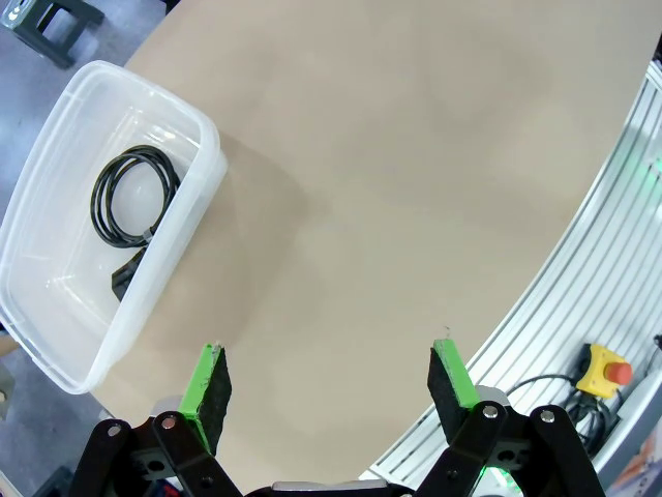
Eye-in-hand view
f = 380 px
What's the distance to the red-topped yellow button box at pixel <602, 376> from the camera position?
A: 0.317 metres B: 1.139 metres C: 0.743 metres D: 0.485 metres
D
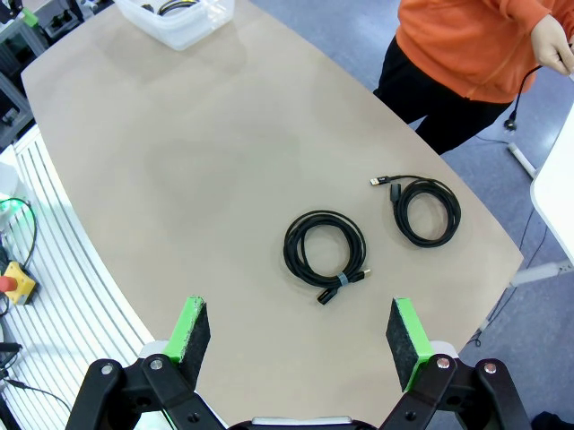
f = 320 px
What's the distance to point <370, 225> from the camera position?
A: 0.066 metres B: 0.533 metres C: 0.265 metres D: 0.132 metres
B
